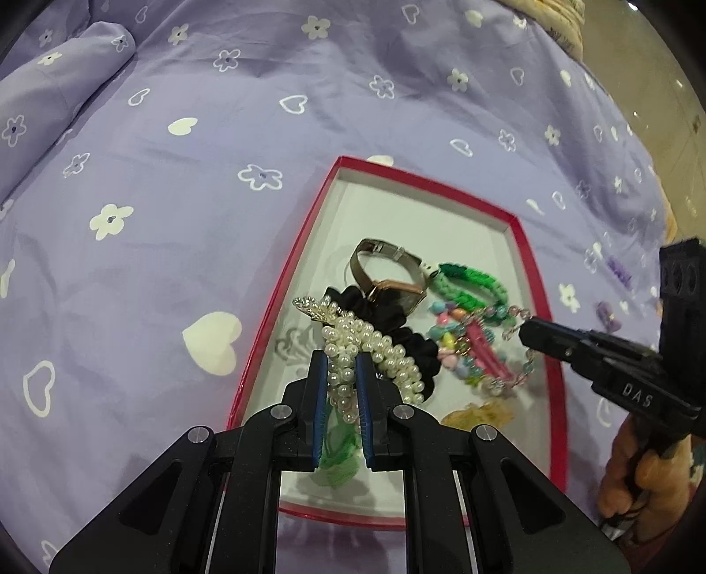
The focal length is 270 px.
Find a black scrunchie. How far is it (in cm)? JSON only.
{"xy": [386, 315], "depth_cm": 16.8}
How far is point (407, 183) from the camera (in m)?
0.262
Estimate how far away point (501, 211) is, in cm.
25.8
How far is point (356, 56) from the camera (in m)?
0.289
